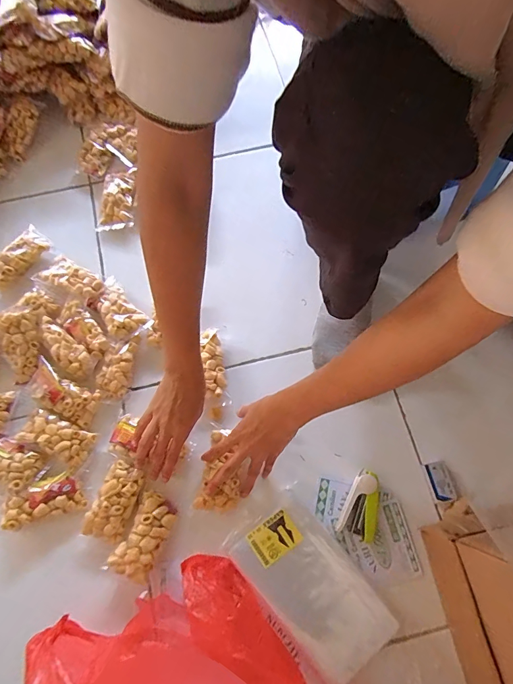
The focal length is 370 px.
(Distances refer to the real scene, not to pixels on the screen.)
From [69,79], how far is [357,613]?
3.166 ft

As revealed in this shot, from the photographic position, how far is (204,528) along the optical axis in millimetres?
484

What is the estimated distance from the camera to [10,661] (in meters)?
0.434

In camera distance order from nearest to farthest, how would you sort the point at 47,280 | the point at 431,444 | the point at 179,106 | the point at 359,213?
the point at 179,106 → the point at 359,213 → the point at 47,280 → the point at 431,444

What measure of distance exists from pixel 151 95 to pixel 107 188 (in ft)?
1.511

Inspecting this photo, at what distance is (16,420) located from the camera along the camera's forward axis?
536mm

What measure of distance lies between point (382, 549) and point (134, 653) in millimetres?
342

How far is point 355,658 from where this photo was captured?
1.413 ft

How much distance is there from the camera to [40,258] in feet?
2.055

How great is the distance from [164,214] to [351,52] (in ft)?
0.579

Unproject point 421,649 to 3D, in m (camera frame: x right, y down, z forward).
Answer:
(0.205, 0.384, 0.435)

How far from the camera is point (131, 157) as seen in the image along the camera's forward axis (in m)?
0.679

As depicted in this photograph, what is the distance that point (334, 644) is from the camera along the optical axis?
0.436 metres

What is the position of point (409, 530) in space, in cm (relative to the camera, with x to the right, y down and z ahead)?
(20.6, 25.6, 48.3)

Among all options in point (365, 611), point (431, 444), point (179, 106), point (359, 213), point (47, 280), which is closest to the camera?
point (179, 106)

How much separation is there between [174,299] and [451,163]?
25.7cm

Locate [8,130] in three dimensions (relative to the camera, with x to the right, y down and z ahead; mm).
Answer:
(-439, -371, 678)

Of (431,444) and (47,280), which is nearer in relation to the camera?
(47,280)

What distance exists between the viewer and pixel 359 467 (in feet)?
1.702

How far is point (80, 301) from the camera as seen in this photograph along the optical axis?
1.865 ft

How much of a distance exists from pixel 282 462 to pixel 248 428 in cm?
9.6

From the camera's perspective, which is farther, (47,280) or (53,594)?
(47,280)

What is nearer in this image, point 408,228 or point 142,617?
point 408,228
